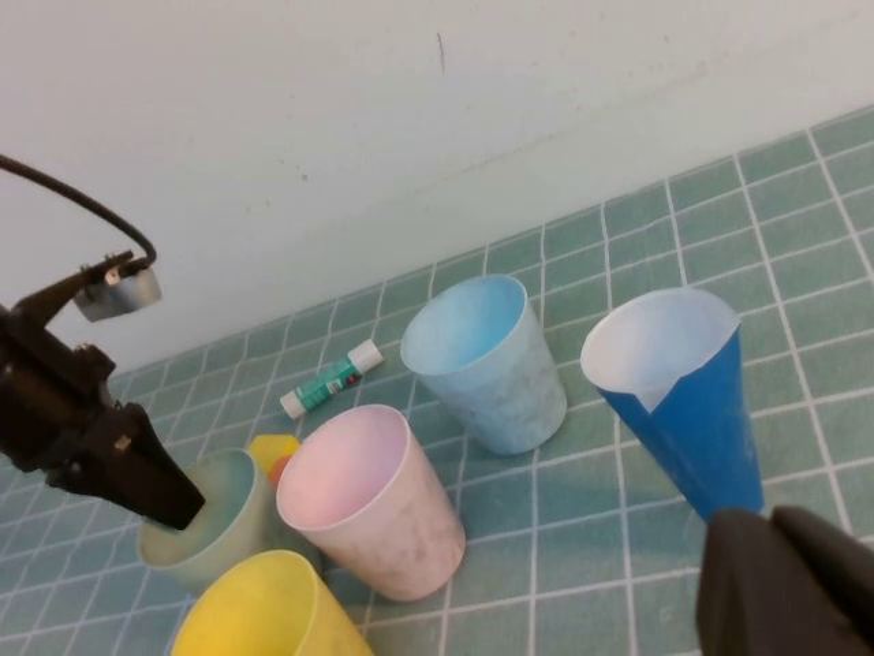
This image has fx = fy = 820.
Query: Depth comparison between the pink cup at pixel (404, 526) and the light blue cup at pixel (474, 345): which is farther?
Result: The light blue cup.
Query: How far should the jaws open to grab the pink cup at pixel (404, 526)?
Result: ~72mm.
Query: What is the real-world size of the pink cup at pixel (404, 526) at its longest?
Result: ~107mm.
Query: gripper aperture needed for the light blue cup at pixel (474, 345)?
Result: ~71mm.
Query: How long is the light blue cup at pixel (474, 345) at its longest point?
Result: ~106mm.
